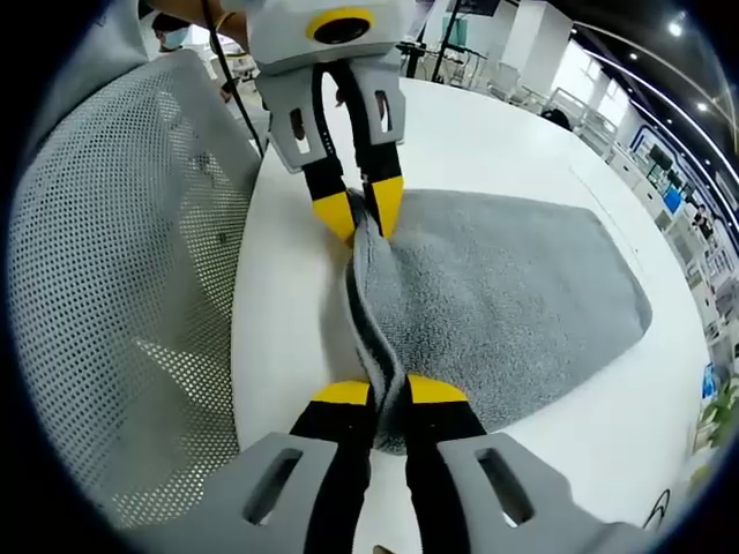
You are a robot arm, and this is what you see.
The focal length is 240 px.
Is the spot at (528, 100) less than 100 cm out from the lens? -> Nope
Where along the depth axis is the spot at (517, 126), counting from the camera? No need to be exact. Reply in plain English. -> The distance between the lens and the spot at (517, 126) is 47 cm.
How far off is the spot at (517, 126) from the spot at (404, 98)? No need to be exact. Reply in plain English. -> The vector from the spot at (404, 98) to the spot at (517, 126) has a length of 55 cm.
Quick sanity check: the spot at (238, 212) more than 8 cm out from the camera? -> Yep
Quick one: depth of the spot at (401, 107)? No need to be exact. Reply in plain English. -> In camera coordinates, the spot at (401, 107) has a depth of 12 cm.
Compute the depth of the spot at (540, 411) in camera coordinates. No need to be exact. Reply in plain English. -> The depth of the spot at (540, 411) is 12 cm.
